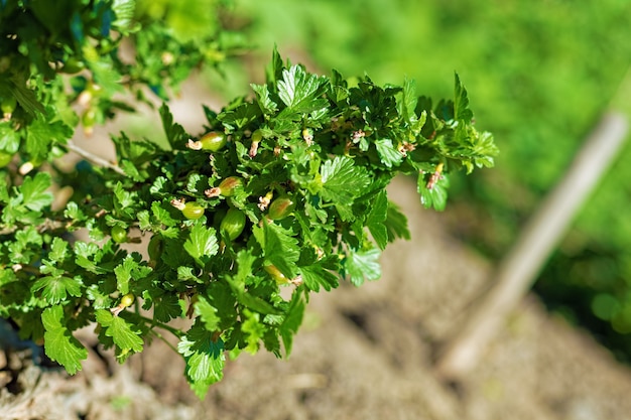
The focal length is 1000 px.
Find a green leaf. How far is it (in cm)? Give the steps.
Pixel: (202, 359)
Edge pixels: (198, 323), (203, 398)
Size in the image = sqrt((203 - 198)^2 + (398 - 323)^2) = 75 px
Actual size: about 3.9 cm
Depth = focal length * actual size / size in the image = 1000 * 3.9 / 75 = 52.0 cm
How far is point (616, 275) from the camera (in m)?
1.518
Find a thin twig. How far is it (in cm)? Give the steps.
Pixel: (95, 158)
Edge pixels: (68, 144), (126, 174)
Size in the image = sqrt((126 - 68)^2 + (174 - 144)^2) = 65 px
Actual size: about 4.2 cm
Depth = focal length * actual size / size in the image = 1000 * 4.2 / 65 = 64.6 cm
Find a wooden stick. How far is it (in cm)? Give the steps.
Pixel: (532, 248)
Edge pixels: (446, 379), (621, 115)
Size in the image = sqrt((621 - 446)^2 + (379 - 115)^2) = 317 px
Actual size: about 34.7 cm
Depth = focal length * actual size / size in the image = 1000 * 34.7 / 317 = 109.5 cm
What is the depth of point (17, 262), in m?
0.576
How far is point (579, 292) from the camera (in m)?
1.510
